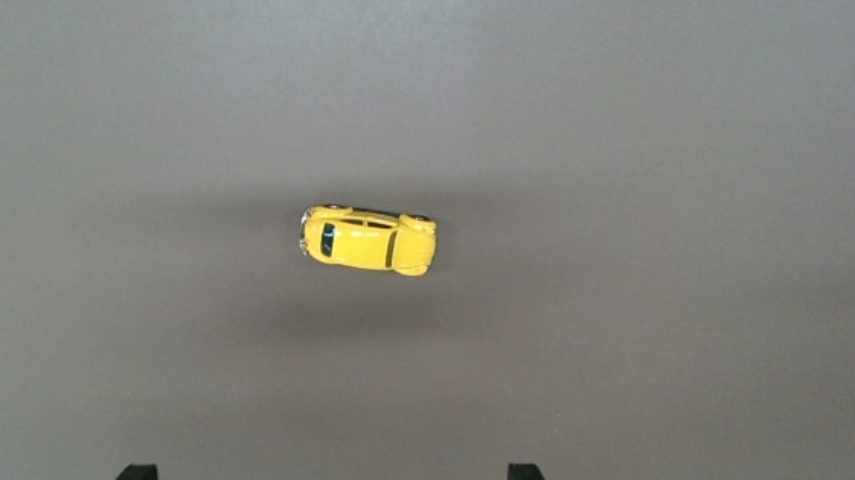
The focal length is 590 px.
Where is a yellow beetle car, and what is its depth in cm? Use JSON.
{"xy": [369, 240], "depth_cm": 45.4}
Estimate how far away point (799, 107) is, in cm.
46.8
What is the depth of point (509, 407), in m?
0.542
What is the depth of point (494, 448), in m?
0.555
